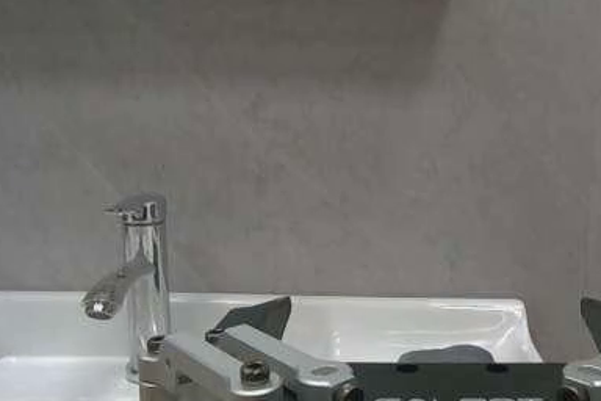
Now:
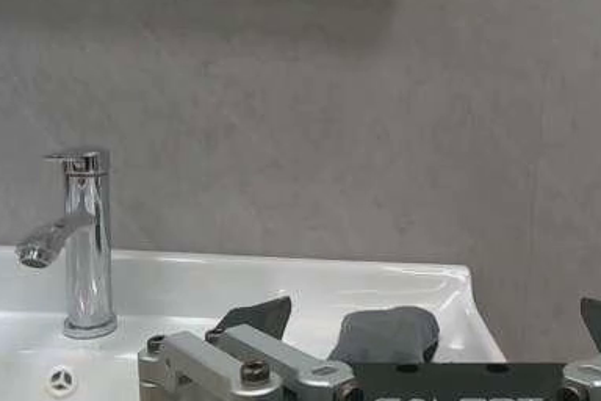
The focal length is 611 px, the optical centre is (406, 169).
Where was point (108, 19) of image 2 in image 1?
[160, 69]
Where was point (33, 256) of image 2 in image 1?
[98, 309]
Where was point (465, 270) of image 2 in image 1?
[518, 303]
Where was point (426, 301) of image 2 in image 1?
[482, 339]
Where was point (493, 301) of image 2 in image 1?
[549, 334]
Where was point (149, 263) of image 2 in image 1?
[205, 306]
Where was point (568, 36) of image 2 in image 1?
out of view
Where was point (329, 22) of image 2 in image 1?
[373, 61]
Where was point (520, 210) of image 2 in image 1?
[573, 241]
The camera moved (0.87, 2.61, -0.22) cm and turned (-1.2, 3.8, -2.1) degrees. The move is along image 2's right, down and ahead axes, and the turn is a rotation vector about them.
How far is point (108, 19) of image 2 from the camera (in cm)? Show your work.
Same point in image 1: (160, 69)
Lens distortion: small
Corrected for the turn = (160, 69) rotated by (1.2, -3.8, 2.1) degrees = (115, 43)
Parallax in y = 43 - 19 = 24 px
Pixels from centre = 43 - 169 = -126 px
Depth = (focal length × move down - pixels from centre × move ahead) / parallax = (611 × 2.61 - (-126) × (-0.22)) / 24 = (1594.71 - 27.72) / 24 = 1566.99 / 24 = 65.3 cm
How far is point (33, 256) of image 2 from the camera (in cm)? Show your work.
Same point in image 1: (98, 309)
Lens distortion: small
Corrected for the turn = (98, 309) rotated by (1.2, -3.8, 2.1) degrees = (42, 288)
Parallax in y = 288 - 256 = 32 px
Pixels from centre = 288 - 169 = 119 px
Depth = (focal length × move down - pixels from centre × move ahead) / parallax = (611 × 2.61 - 119 × (-0.22)) / 32 = (1594.71 - (-26.18)) / 32 = 1620.89 / 32 = 50.7 cm
